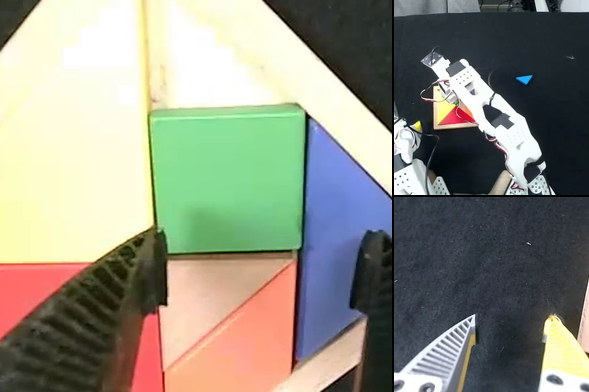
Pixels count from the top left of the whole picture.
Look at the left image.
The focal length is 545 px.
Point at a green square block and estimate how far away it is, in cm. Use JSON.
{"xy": [225, 176], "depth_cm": 13.6}
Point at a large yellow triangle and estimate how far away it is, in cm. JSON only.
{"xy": [59, 182], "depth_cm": 13.6}
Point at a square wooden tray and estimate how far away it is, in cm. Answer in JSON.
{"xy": [11, 73], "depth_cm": 12.7}
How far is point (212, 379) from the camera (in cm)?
15.9
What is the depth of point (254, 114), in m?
0.130
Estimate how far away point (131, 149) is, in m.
0.134
